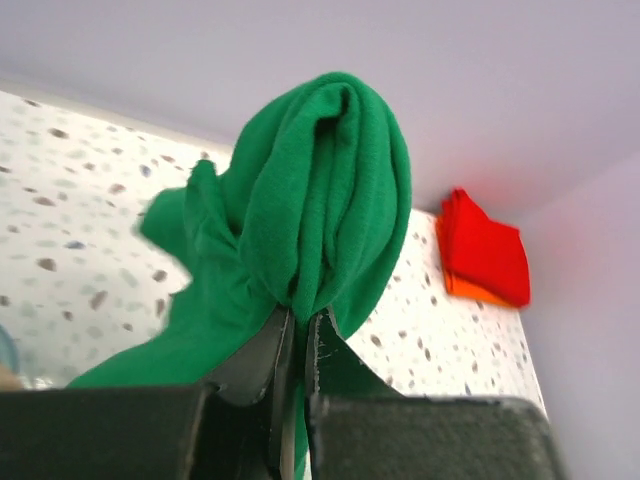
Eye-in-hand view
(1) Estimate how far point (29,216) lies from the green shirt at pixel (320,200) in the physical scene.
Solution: Close to 522 millimeters.
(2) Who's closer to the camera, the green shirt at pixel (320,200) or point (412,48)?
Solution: That's the green shirt at pixel (320,200).
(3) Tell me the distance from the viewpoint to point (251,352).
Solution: It's 93 millimeters away.
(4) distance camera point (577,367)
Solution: I'd estimate 787 millimeters.
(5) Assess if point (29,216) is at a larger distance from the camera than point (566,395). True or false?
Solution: false
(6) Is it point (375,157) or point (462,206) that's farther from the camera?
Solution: My answer is point (462,206).
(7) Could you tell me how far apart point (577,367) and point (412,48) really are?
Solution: My estimate is 699 millimeters.
